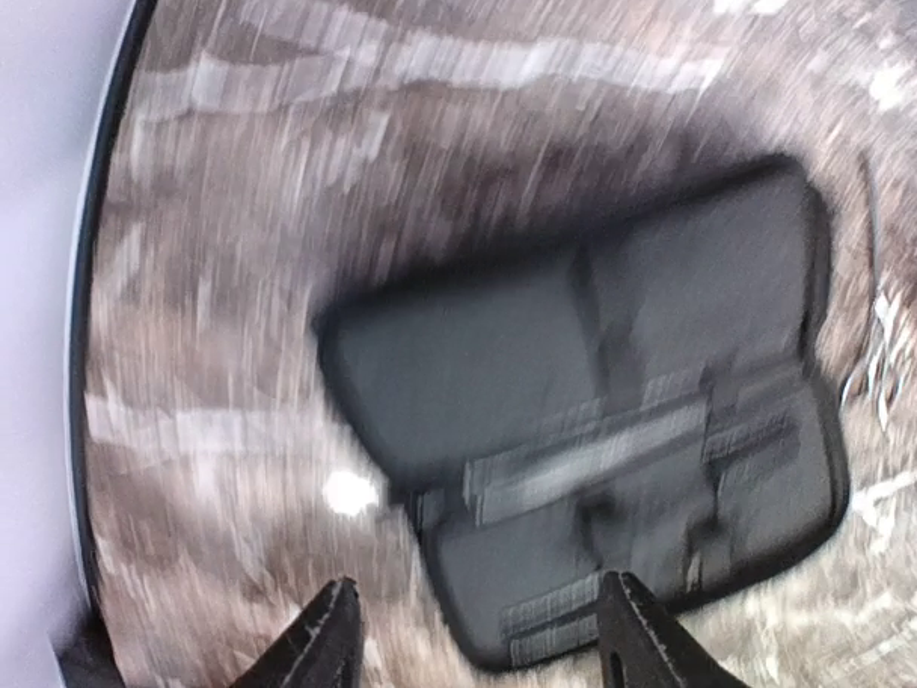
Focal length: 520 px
the scissors located at (877, 377) observed depth = 0.23 metres.
L/R offset from the gripper to the scissors located at (877, 377) = Right 0.23 metres.
the black case located at (584, 405) axial distance ahead of gripper = 0.12 metres.
lateral correction for the black case located at (584, 405) = Right 0.05 metres.
